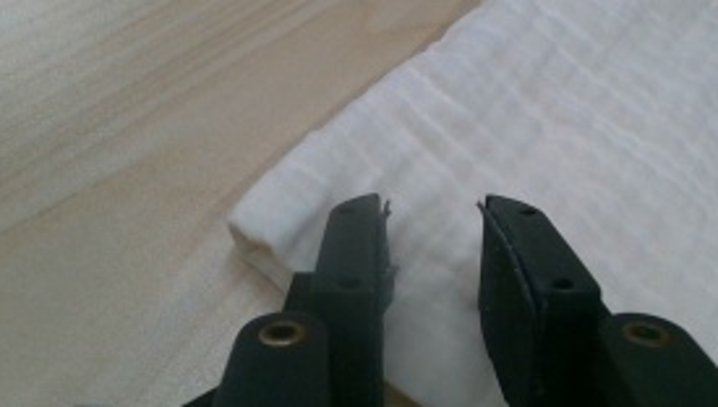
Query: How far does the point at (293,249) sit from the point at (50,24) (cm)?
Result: 9.2 cm
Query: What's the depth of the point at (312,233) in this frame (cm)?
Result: 9.9 cm
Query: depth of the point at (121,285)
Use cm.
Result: 10.9 cm
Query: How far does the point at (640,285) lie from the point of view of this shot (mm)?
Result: 107 mm
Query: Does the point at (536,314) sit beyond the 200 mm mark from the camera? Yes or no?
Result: No
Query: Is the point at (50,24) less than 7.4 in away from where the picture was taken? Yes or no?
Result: Yes
